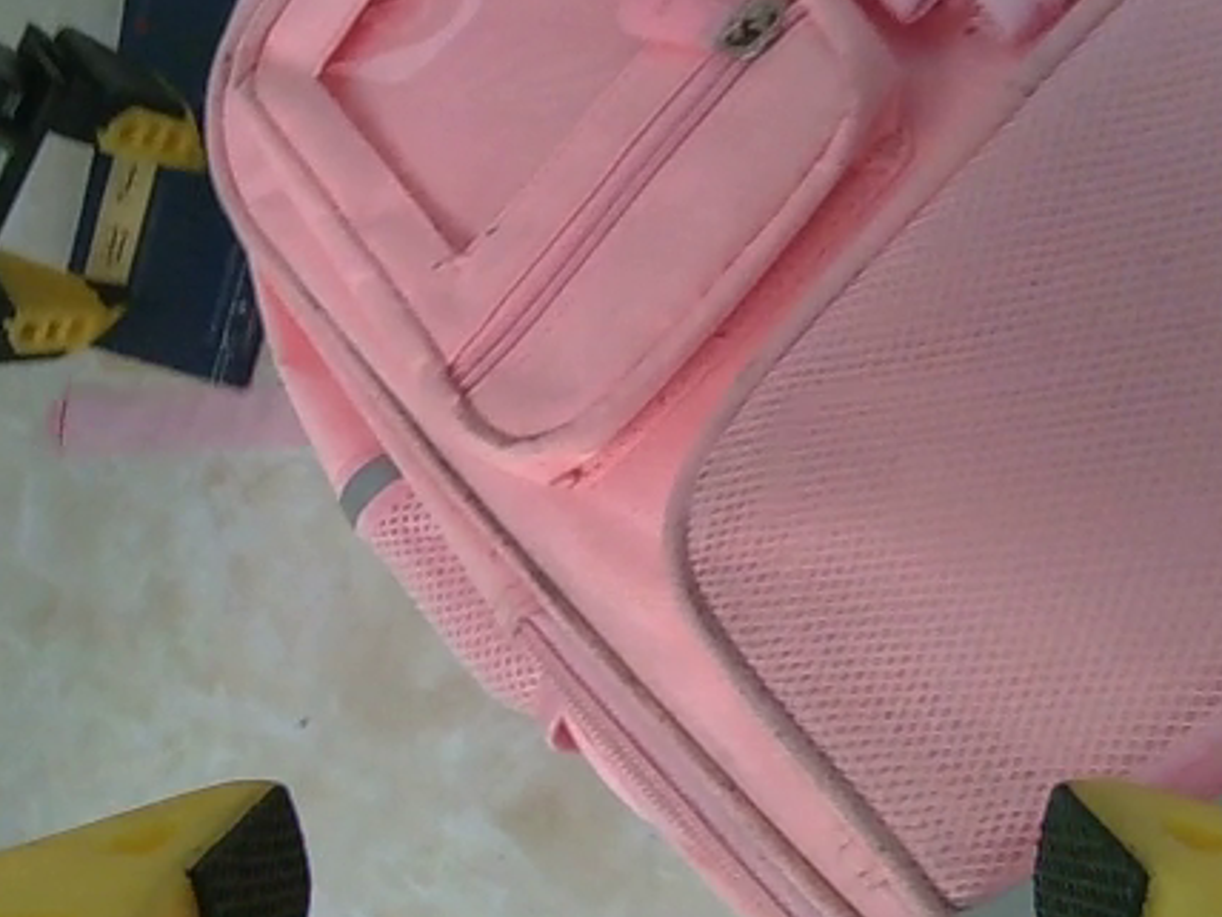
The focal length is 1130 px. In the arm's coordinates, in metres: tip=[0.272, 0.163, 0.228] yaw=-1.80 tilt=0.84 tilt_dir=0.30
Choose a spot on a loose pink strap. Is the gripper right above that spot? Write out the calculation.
Loose pink strap: at (155, 421)
Going straight down, the gripper lands at: (964, 772)
Gap right in the image ≈ -0.367 m
Gap up in the image ≈ 0.126 m
Image right, in the arm's axes = (cos(yaw), sin(yaw)) = (cos(-1.80), sin(-1.80)) = (-0.227, -0.974)
Image up, in the arm's axes = (-sin(yaw), cos(yaw)) = (0.974, -0.227)
Move = gap right * image right + gap up * image up = -0.367 * (-0.227, -0.974) + 0.126 * (0.974, -0.227) = (0.206, 0.329) m
New position = tip + move = (0.272, 0.163) + (0.206, 0.329) = (0.478, 0.492) m
Distance to move = sqrt(0.206^2 + 0.329^2) = 0.388 m
Lined up (within 0.02 m)? 0.388 >= 0.02, so no
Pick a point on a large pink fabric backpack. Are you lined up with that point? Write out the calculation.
Large pink fabric backpack: at (1180, 429)
Going straight down, the gripper lands at: (964, 772)
Gap right in the image ≈ 0.036 m
Gap up in the image ≈ 0.049 m
Image right, in the arm's axes = (cos(yaw), sin(yaw)) = (cos(-1.80), sin(-1.80)) = (-0.227, -0.974)
Image up, in the arm's axes = (-sin(yaw), cos(yaw)) = (0.974, -0.227)
Move = gap right * image right + gap up * image up = 0.036 * (-0.227, -0.974) + 0.049 * (0.974, -0.227) = (0.040, -0.046) m
New position = tip + move = (0.272, 0.163) + (0.040, -0.046) = (0.312, 0.117) m
Distance to move = sqrt(0.040^2 + (-0.046)^2) = 0.061 m
Lined up (within 0.02 m)? 0.061 >= 0.02, so no
